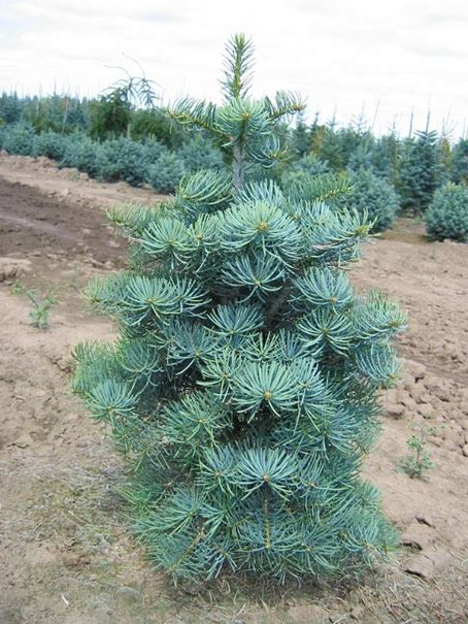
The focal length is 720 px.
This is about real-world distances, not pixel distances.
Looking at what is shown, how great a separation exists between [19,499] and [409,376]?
3082 millimetres

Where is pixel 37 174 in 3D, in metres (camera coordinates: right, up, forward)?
(-4.55, 3.18, 16.72)

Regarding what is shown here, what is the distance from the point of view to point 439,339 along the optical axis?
6619 millimetres

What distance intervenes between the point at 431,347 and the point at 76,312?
10.2ft

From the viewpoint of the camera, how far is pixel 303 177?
294 centimetres

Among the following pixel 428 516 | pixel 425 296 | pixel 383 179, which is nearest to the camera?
pixel 428 516

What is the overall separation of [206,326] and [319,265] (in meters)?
0.48

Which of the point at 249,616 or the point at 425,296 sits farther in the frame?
the point at 425,296

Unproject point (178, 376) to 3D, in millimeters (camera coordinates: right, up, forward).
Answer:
(-214, -252, 2801)

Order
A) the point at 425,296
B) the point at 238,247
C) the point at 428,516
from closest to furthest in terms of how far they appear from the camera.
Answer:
1. the point at 238,247
2. the point at 428,516
3. the point at 425,296

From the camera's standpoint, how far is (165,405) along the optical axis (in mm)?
2789

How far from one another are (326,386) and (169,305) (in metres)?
0.63

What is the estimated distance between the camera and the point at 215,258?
2591mm

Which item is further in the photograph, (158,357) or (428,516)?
(428,516)

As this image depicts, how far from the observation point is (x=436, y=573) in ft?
10.0

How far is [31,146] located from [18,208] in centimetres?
1063

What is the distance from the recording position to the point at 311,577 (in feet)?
9.30

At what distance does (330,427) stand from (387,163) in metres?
20.2

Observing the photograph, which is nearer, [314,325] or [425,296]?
[314,325]

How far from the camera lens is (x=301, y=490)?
2.60 meters

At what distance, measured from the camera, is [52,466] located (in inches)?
142

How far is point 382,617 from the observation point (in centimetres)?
272

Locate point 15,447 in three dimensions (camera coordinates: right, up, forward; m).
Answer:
(-1.16, -0.72, 3.86)
